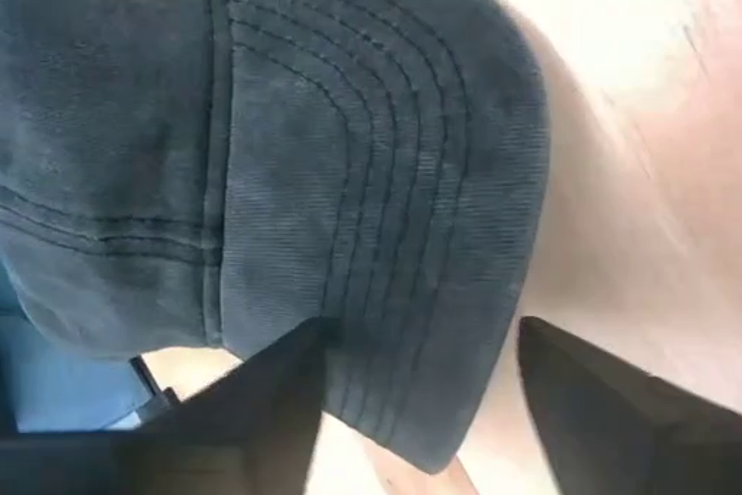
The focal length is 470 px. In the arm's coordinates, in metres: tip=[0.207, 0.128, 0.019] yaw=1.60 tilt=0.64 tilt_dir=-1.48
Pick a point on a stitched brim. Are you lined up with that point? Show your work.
Stitched brim: pixel (374, 211)
Going straight down, the gripper lands at: (427, 335)
Offset right in the image ≈ -0.011 m
Offset up in the image ≈ 0.029 m
Image right, in the arm's axes = (cos(yaw), sin(yaw)) = (cos(1.60), sin(1.60)) = (-0.029, 1.000)
Image up, in the arm's axes = (-sin(yaw), cos(yaw)) = (-1.000, -0.029)
Move = offset right * image right + offset up * image up = -0.011 * (-0.029, 1.000) + 0.029 * (-1.000, -0.029) = (-0.029, -0.012) m
New position = tip + move = (0.207, 0.128) + (-0.029, -0.012) = (0.178, 0.116) m
Distance to move = sqrt((-0.029)^2 + (-0.012)^2) = 0.031 m
Lined up (within 0.02 m)? 0.031 >= 0.02, so no
